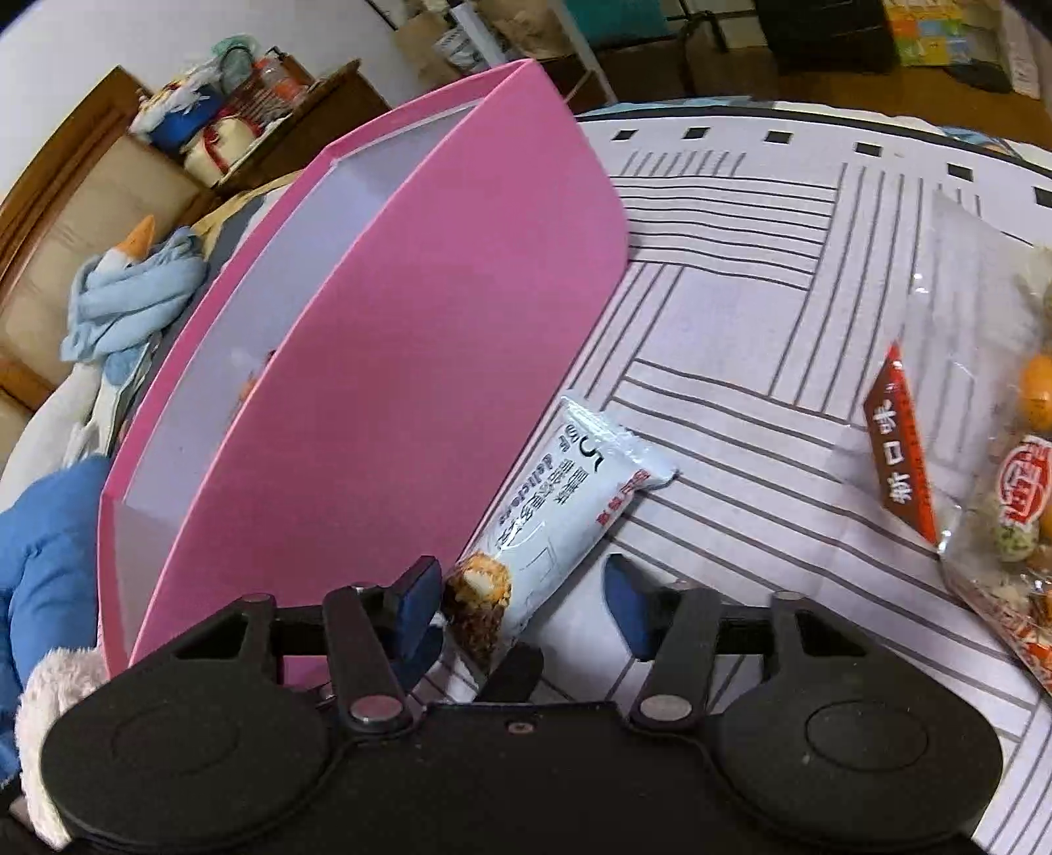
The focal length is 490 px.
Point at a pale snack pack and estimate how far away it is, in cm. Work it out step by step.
Pixel: (582, 482)
Edges: (446, 616), (625, 429)
Size in pixels = sqrt((625 - 446)^2 + (616 - 429)^2) = 259 px
True size ≈ 8.4 cm
Distance from the camera = focal length * true size / size in pixels = 490 * 8.4 / 259 = 15.9 cm
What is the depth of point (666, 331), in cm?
18.9
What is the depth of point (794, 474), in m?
0.139
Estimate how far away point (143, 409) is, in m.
0.236
